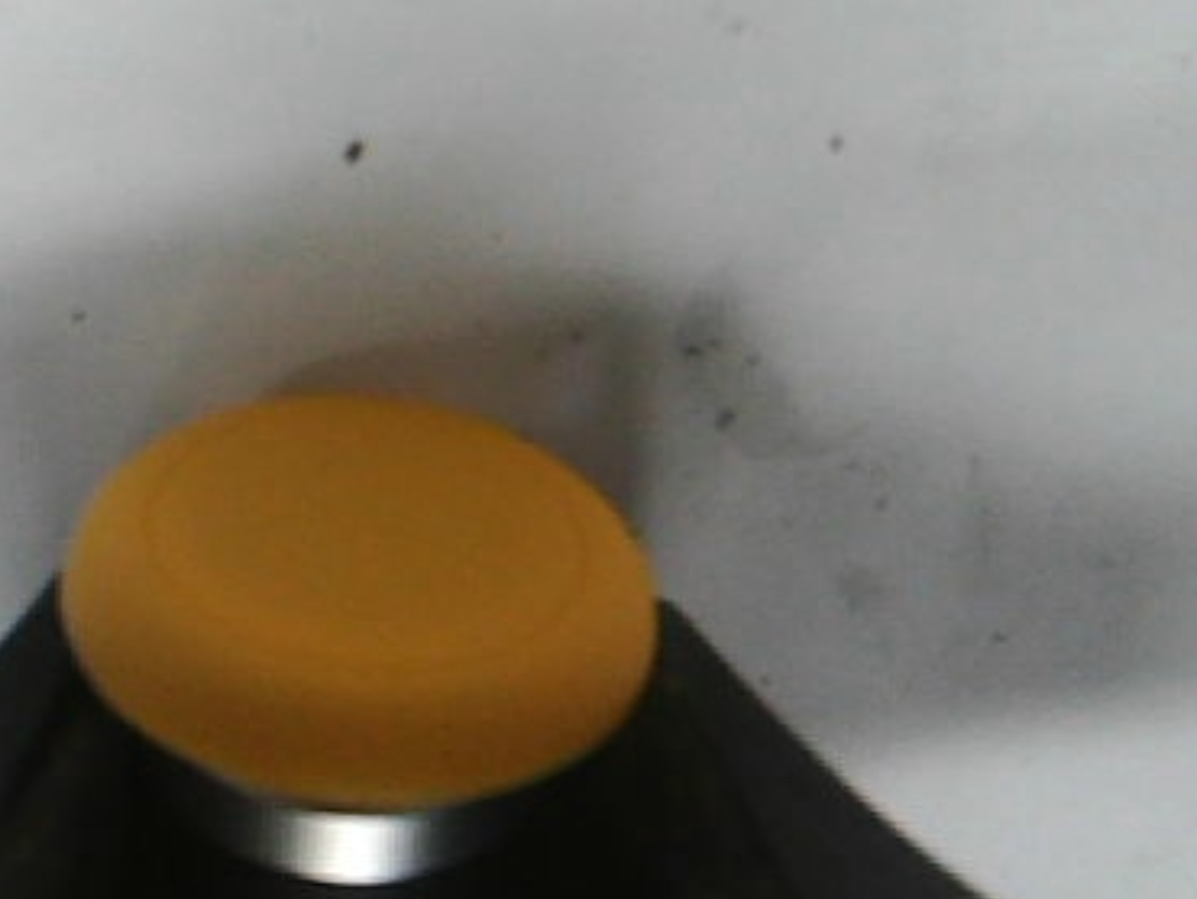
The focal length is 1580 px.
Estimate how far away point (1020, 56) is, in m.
0.109
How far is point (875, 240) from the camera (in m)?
0.114
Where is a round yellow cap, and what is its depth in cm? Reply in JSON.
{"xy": [367, 606], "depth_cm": 10.1}
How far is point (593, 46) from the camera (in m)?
0.107
